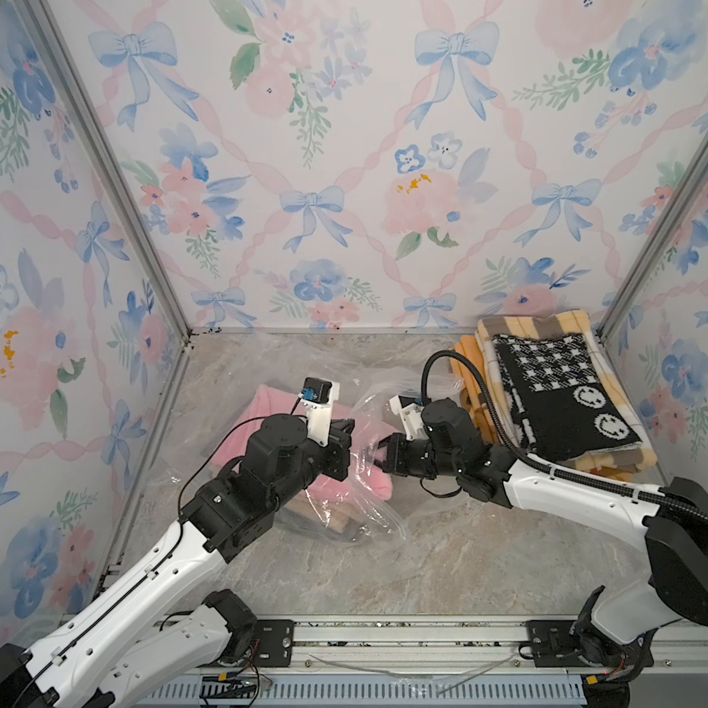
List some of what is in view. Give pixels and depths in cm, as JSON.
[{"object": "black white knit blanket", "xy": [521, 358], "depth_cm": 100.9}, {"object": "aluminium front base rail", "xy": [357, 648], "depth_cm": 76.7}]
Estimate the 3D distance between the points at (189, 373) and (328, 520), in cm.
61.7
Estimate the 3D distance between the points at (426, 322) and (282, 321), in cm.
40.8
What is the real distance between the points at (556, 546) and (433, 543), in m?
0.245
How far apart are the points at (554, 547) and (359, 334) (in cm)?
70.5
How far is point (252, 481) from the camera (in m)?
0.528
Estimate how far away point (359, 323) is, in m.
1.256
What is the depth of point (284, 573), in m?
0.837
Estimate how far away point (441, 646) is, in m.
0.770
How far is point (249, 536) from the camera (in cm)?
50.7
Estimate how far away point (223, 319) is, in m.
1.251
